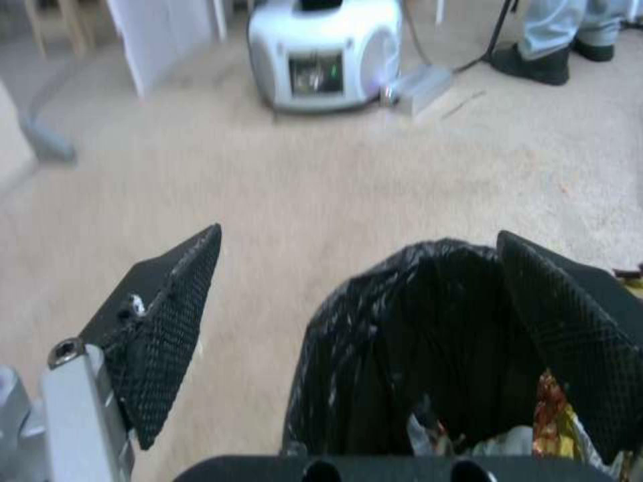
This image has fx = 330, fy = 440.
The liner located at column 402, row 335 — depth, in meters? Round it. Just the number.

0.29

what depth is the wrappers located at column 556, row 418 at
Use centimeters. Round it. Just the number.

23

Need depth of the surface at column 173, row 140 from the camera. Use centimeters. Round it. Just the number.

110

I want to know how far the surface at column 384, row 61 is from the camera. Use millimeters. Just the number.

1041

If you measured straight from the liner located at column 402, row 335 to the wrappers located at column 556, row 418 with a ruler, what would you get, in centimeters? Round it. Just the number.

12

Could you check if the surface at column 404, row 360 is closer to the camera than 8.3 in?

Nope

